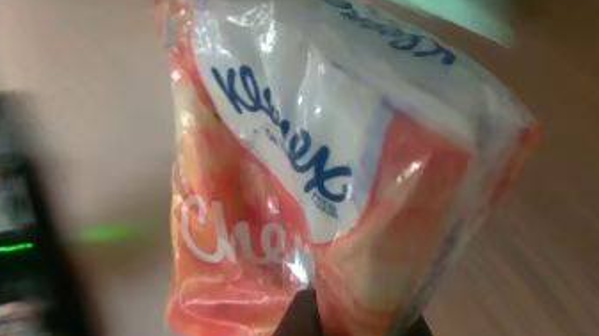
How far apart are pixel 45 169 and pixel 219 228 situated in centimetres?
54.9

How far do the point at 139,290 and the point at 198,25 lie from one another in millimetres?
368

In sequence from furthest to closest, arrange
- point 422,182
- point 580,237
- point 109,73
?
1. point 109,73
2. point 580,237
3. point 422,182

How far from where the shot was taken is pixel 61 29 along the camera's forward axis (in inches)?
22.11

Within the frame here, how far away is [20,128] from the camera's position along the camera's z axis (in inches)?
26.17

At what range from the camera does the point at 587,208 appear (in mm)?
177

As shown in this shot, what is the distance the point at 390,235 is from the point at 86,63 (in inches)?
19.29

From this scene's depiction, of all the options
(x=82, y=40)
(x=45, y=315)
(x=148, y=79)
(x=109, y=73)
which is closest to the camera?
(x=148, y=79)

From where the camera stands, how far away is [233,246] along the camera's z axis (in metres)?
0.108

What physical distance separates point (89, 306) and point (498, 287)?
1.323ft

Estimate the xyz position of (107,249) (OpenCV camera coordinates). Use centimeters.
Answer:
(-15.2, 6.4, 48.3)

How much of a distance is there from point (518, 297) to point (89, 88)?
1.361 ft

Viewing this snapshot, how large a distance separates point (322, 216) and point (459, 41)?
0.497 ft

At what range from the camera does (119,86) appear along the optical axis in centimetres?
45.5

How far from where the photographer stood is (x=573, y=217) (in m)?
0.181

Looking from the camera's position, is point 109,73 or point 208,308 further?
point 109,73

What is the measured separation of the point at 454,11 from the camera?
0.211 metres

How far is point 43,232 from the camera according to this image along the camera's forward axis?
534mm

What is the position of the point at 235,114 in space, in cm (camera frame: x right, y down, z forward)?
(-1.0, -0.9, 9.7)

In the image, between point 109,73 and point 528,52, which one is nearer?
point 528,52

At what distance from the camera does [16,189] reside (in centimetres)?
58.3

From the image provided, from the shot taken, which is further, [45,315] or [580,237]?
[45,315]

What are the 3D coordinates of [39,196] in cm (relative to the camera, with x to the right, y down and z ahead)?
(-24.6, 2.5, 57.6)
